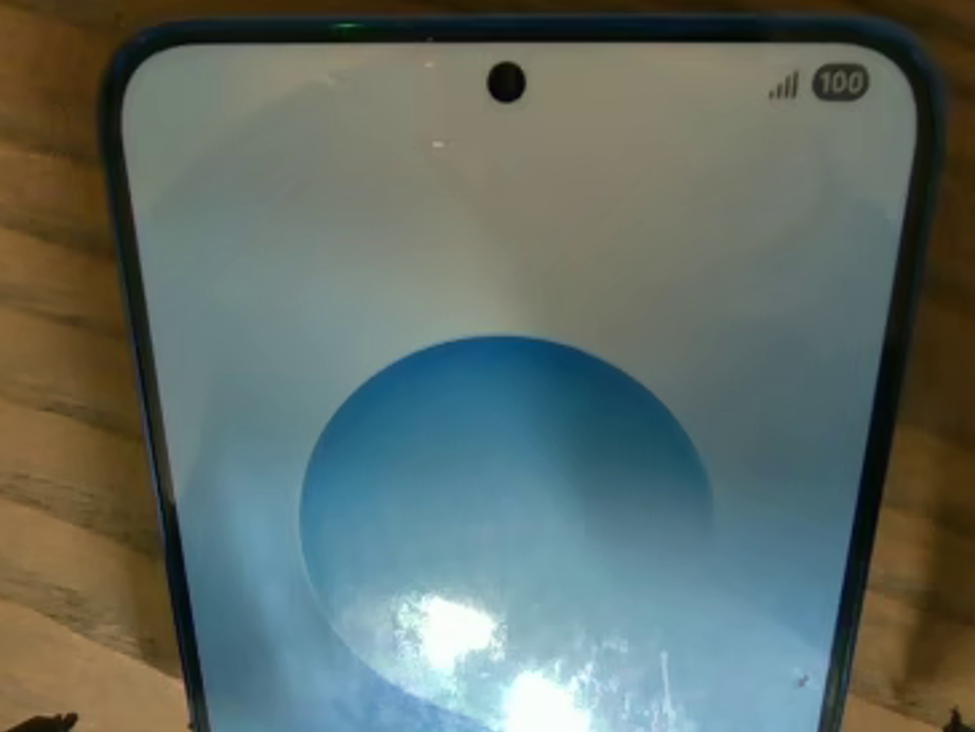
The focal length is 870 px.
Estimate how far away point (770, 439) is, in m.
0.088
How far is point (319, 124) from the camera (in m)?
0.079
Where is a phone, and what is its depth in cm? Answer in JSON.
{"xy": [519, 247], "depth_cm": 8.2}
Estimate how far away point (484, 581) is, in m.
0.094
